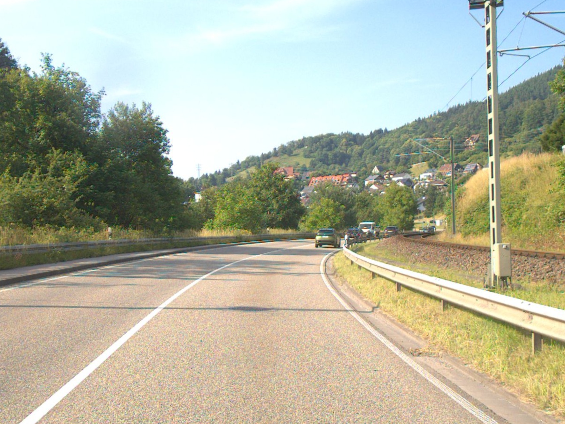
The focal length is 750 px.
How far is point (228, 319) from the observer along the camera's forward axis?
1294 cm

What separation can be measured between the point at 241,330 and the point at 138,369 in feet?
11.7

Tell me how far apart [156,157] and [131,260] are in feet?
59.5

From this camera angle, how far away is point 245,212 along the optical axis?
74642 millimetres

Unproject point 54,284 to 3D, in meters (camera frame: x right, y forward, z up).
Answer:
(-5.85, 19.06, -1.77)

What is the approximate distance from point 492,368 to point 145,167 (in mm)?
42374

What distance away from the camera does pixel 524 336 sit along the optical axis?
9275mm

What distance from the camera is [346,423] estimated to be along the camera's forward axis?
241 inches

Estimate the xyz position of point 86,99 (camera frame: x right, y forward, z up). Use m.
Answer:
(-12.45, 47.65, 6.84)

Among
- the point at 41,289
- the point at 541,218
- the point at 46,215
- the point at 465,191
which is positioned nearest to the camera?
the point at 41,289

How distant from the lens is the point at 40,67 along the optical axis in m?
43.2

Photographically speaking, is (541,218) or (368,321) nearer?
(368,321)

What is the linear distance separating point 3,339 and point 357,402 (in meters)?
5.42

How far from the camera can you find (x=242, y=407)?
6618mm

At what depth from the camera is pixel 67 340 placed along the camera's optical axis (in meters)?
10.2

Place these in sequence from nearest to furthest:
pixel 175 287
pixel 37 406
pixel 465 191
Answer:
pixel 37 406, pixel 175 287, pixel 465 191

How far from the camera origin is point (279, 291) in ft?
62.1

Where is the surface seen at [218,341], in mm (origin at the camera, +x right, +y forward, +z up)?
(-899, 10418, -1722)

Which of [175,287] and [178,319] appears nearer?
[178,319]

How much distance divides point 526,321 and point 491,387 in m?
1.03

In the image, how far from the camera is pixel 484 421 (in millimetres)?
6305

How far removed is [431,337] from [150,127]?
4062 centimetres
